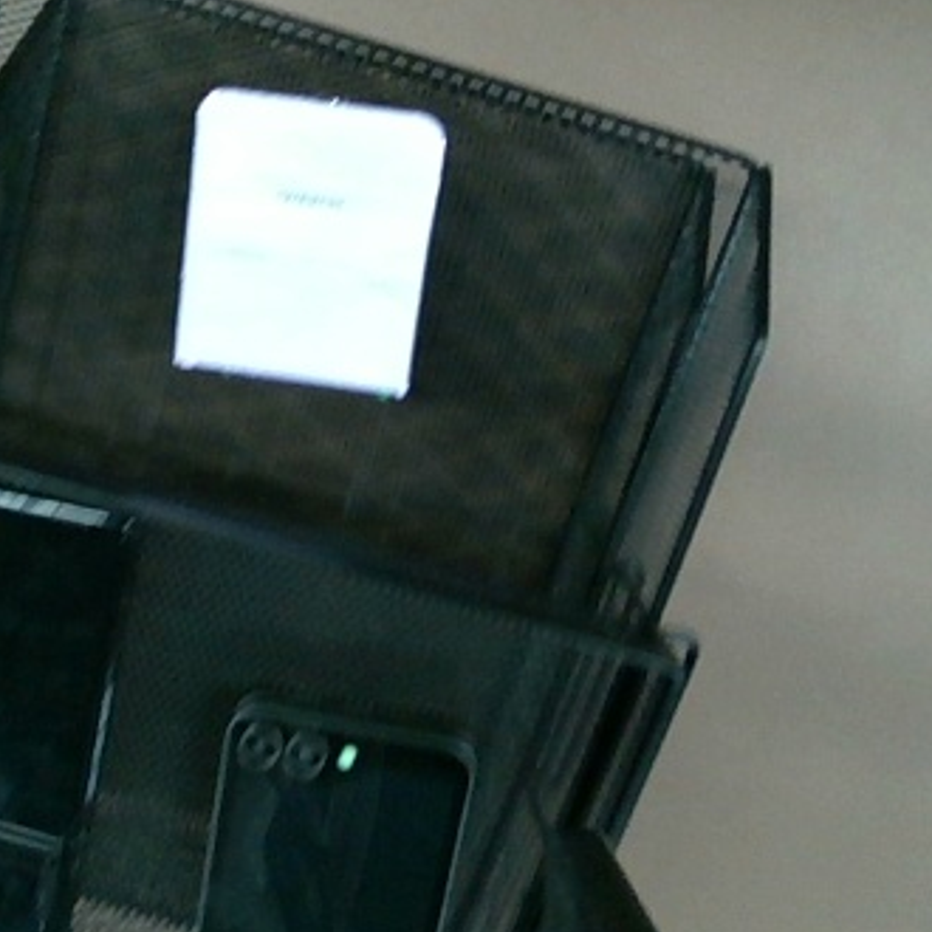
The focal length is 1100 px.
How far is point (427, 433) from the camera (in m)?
0.426
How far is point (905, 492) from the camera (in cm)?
42.1
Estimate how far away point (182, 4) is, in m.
0.388
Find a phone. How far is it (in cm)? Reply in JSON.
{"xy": [340, 811], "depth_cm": 44.1}
